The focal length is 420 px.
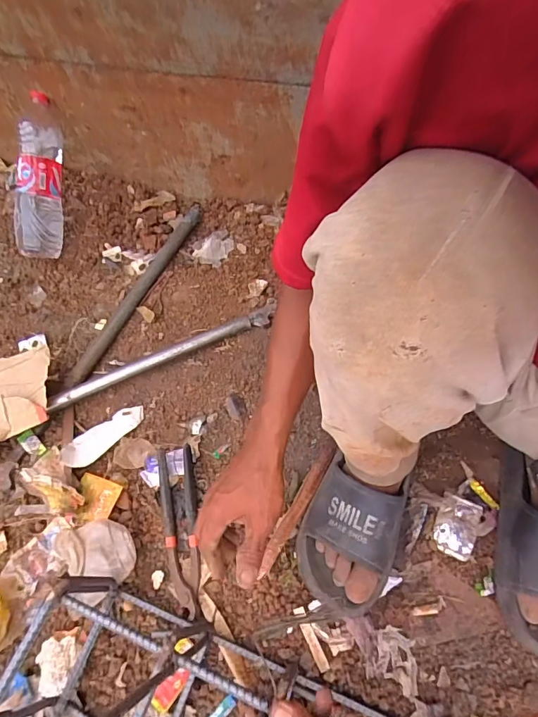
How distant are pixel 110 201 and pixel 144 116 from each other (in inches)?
8.44

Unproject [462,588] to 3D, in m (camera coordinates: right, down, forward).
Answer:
(0.236, 0.281, 0.519)

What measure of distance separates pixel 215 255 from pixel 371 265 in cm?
68.5

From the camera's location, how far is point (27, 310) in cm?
84.5

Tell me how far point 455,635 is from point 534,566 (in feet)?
0.402

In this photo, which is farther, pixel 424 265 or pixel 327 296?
pixel 327 296

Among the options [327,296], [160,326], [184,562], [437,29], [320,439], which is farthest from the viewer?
[160,326]

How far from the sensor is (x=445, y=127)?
0.172 metres

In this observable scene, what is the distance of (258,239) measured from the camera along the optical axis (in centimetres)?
82.1

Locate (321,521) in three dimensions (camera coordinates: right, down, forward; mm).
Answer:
(65, 201, 524)

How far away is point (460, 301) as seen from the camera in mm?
165

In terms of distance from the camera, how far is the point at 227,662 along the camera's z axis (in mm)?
502

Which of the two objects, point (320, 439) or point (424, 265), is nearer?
point (424, 265)

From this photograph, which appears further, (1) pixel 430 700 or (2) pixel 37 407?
(2) pixel 37 407

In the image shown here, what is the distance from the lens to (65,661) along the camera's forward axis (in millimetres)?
505

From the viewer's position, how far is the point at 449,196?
0.164m

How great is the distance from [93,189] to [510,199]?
982 mm

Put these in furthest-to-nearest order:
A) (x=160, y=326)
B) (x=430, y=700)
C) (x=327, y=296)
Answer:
(x=160, y=326) > (x=430, y=700) > (x=327, y=296)

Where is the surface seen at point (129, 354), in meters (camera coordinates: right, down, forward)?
(-0.242, -0.007, 0.738)

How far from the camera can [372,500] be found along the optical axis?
504 millimetres

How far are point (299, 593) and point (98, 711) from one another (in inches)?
10.46

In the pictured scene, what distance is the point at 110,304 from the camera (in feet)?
2.656

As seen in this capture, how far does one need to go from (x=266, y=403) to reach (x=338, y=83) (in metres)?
0.310
